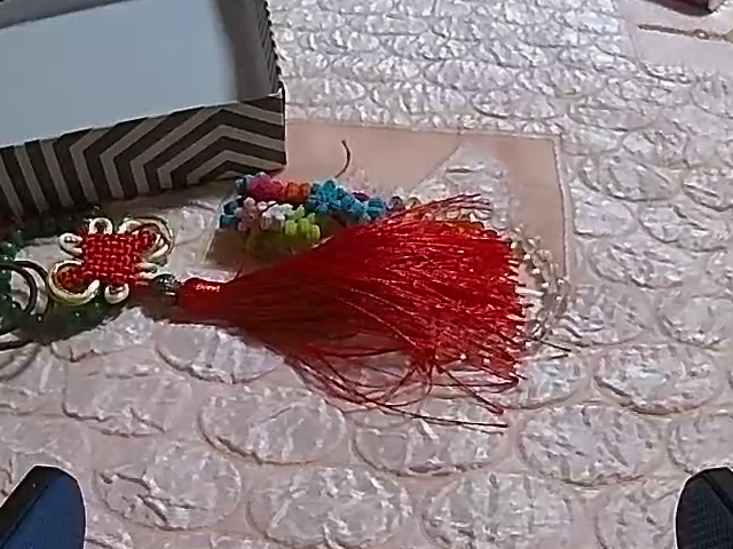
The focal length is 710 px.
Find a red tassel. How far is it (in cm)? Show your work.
Pixel: (404, 307)
Opposite edges: (178, 294), (522, 304)
Span in pixels = sqrt((522 - 178)^2 + (304 - 294)^2) = 344 px
Physical span ≈ 11.5 cm
Distance = focal length * physical span / span in pixels = 710 * 11.5 / 344 = 23.7 cm
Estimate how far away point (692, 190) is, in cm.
28.5
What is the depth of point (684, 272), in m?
0.248
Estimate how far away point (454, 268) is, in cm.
23.3
